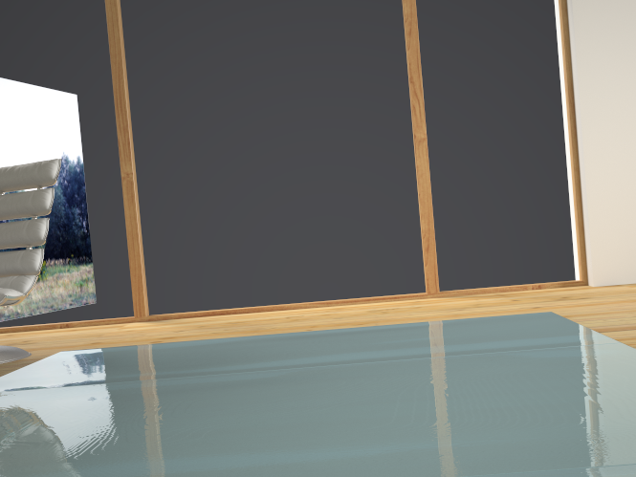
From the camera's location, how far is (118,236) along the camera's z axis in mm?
5476

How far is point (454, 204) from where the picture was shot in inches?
211

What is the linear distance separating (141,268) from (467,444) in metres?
3.91

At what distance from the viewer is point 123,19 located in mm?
5456

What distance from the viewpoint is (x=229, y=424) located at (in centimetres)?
222

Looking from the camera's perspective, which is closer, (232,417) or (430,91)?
(232,417)

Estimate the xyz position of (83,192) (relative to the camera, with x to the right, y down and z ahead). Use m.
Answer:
(-1.51, -0.29, 5.48)

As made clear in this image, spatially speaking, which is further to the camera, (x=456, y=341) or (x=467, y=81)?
(x=467, y=81)

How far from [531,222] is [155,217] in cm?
240

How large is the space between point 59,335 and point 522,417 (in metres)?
3.66

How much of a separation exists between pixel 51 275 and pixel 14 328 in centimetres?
41

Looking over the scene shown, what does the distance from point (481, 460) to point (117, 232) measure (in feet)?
13.6

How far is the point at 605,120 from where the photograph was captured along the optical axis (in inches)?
204

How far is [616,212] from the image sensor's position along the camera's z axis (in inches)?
204

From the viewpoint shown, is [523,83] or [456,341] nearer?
[456,341]

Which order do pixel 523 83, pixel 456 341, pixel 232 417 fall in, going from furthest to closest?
pixel 523 83 → pixel 456 341 → pixel 232 417

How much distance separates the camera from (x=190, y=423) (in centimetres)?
228

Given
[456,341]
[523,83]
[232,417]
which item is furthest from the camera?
[523,83]

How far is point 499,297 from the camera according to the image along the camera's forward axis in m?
5.01

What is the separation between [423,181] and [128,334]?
2036 mm

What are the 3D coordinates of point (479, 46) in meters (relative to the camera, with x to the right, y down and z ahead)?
(1.02, -1.21, 5.35)

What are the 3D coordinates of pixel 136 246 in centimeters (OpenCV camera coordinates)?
(-116, 5, 545)

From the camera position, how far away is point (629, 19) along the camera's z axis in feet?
16.9
